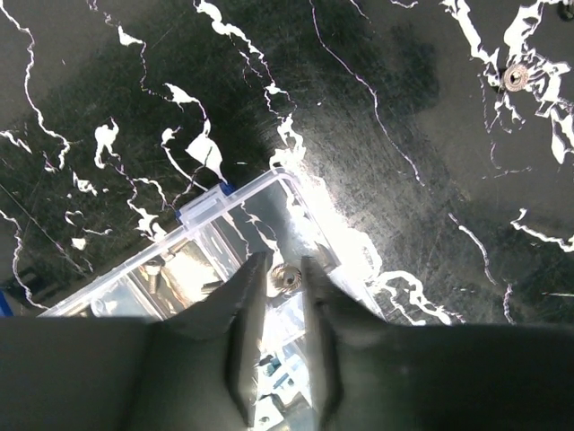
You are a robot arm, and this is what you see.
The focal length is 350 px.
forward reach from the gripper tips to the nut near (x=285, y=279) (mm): 17
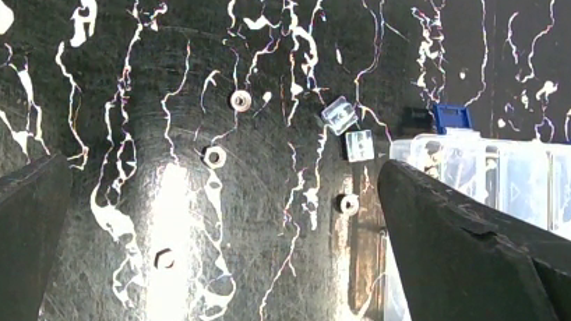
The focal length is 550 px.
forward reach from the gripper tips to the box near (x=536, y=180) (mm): 141
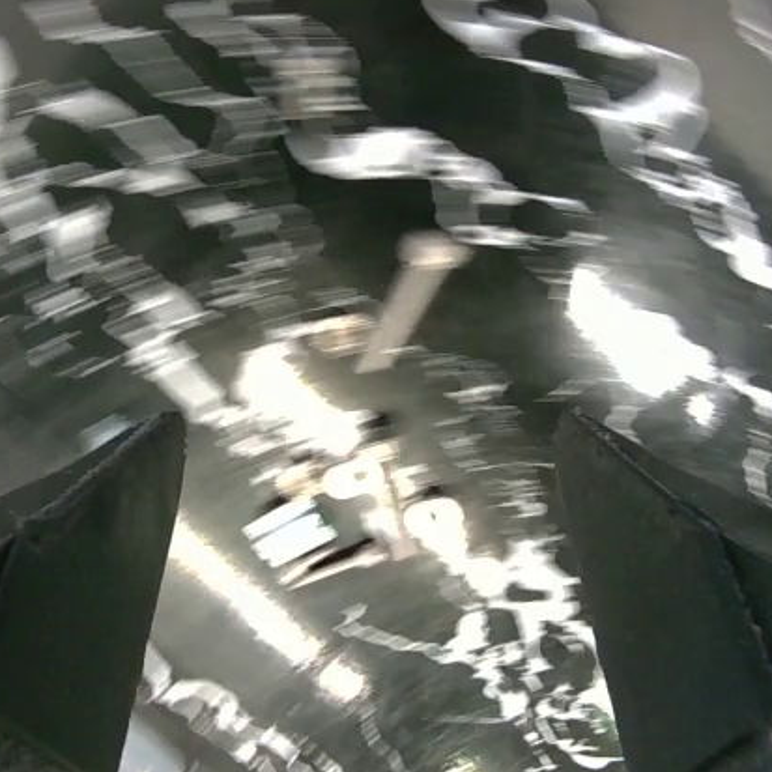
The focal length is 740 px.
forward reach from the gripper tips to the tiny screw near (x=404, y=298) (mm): 79
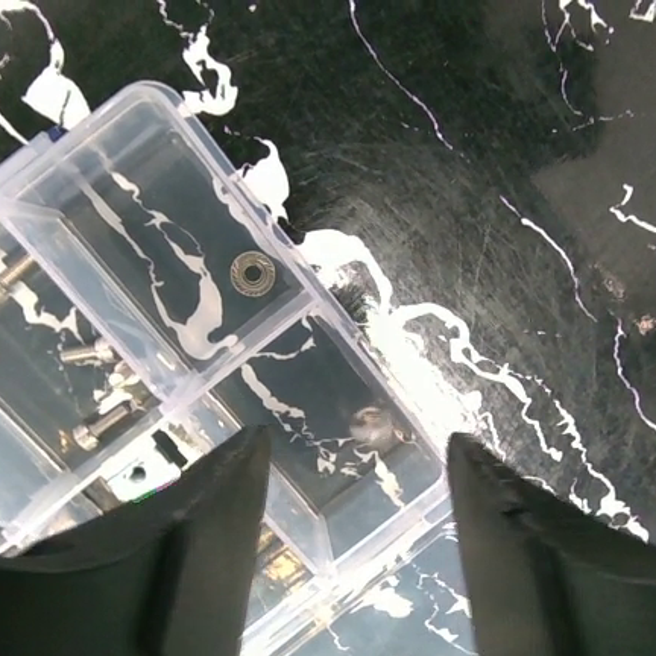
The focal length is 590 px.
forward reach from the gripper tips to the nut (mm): 60
